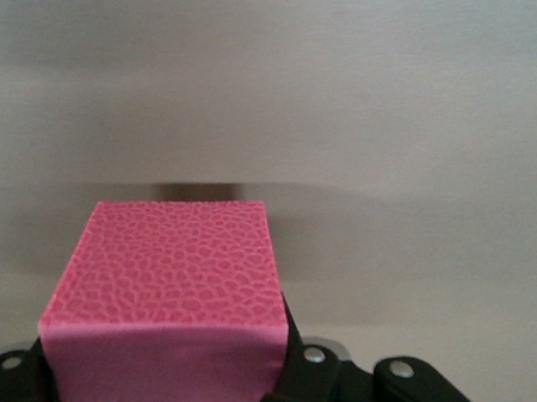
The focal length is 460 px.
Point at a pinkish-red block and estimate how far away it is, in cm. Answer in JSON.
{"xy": [162, 323], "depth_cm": 10.9}
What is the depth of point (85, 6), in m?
0.16
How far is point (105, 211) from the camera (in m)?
0.16
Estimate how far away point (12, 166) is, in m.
0.19
